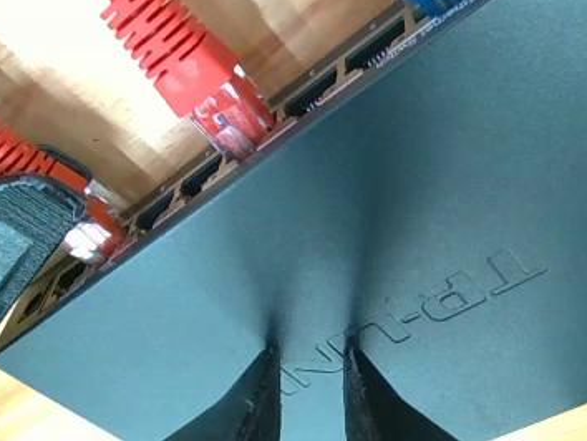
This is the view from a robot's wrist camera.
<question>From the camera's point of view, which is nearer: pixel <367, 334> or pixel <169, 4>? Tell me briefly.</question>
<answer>Pixel <169, 4>, I think.</answer>
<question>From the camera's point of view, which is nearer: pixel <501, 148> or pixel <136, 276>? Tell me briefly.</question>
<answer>Pixel <501, 148>, I think.</answer>
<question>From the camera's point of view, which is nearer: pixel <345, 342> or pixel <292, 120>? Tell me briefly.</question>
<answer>Pixel <292, 120>, I think.</answer>
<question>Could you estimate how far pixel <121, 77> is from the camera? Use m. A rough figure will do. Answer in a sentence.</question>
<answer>The depth is 0.13 m.</answer>
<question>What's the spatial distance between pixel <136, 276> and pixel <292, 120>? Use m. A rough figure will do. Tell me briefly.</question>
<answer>~0.05 m</answer>
